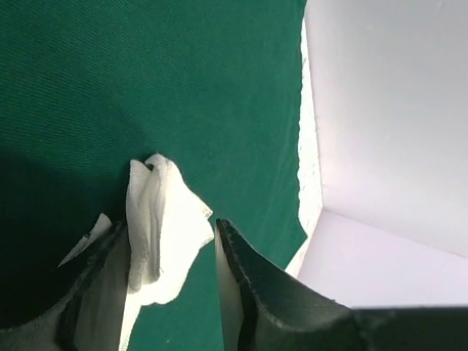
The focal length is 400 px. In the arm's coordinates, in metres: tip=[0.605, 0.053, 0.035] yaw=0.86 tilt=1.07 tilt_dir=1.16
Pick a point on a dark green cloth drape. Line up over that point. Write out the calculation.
Dark green cloth drape: at (49, 46)
Where the gripper would land: (157, 216)
Gap right in the picture ≈ -0.029 m
Gap up in the picture ≈ 0.072 m
Picture right, in the arm's axes = (cos(yaw), sin(yaw)) = (cos(0.86), sin(0.86)) = (0.652, 0.758)
Picture up, in the arm's axes = (-sin(yaw), cos(yaw)) = (-0.758, 0.652)
Move = gap right · picture right + gap up · picture up = -0.029 · (0.652, 0.758) + 0.072 · (-0.758, 0.652) = (-0.073, 0.025) m
New position = tip + move = (0.605, 0.053) + (-0.073, 0.025) = (0.532, 0.078) m
Length of the move = √((-0.073)² + 0.025²) = 0.077 m
Lined up to begin with (within 0.02 m)? 0.077 ≥ 0.02, so no
